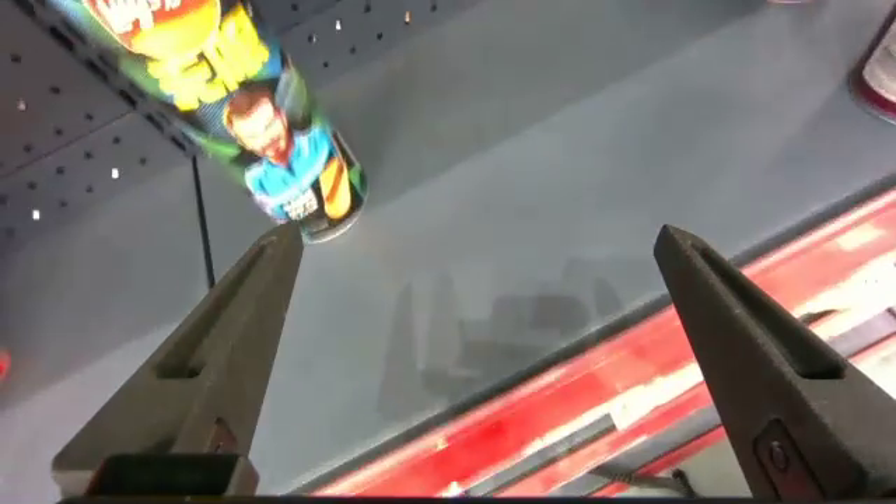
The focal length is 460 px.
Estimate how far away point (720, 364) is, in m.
0.096
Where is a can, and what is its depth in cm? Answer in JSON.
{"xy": [193, 48], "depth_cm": 18.5}
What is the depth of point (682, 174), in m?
0.249
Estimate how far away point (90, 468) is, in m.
0.062
